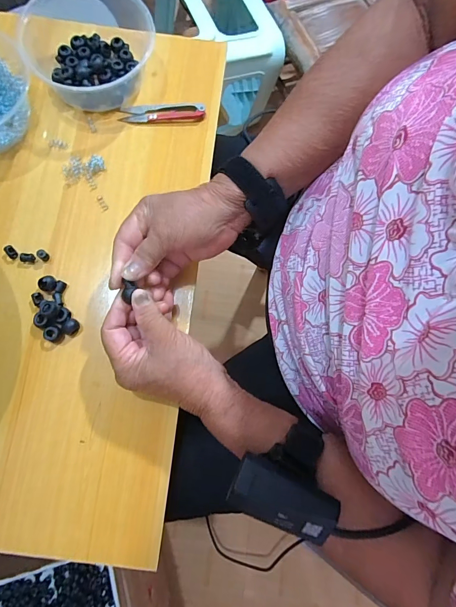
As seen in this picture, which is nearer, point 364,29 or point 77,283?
point 364,29

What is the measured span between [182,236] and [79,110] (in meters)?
0.239

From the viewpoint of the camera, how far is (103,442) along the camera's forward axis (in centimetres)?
33.0

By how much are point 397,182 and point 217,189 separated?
0.147 m

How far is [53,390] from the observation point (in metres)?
0.336

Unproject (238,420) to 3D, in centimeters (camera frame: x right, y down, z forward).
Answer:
(0.7, 9.4, 27.5)

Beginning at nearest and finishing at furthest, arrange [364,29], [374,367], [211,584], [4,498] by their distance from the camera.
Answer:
[374,367] < [364,29] < [4,498] < [211,584]

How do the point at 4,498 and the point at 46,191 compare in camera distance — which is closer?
the point at 4,498

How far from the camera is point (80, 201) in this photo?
0.374 metres

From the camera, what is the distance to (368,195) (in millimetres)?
215

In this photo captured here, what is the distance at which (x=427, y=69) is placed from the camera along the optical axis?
0.202 metres

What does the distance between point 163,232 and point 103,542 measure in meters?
0.286

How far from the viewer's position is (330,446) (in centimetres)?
27.6

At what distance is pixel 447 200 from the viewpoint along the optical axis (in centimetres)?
17.8

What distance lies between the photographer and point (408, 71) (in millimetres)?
217

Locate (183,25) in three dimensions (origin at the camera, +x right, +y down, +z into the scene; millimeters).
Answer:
(-136, -829, 1010)

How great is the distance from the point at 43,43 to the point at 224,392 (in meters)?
0.485

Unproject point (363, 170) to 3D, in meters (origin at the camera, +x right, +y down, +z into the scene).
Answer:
(0.082, -0.082, 0.217)

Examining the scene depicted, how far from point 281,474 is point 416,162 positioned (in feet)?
0.686

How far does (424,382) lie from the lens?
180 mm

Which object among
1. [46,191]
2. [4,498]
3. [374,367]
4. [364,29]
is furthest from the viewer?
[46,191]

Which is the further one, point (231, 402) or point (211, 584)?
point (211, 584)

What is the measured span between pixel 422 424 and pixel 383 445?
3.0 centimetres
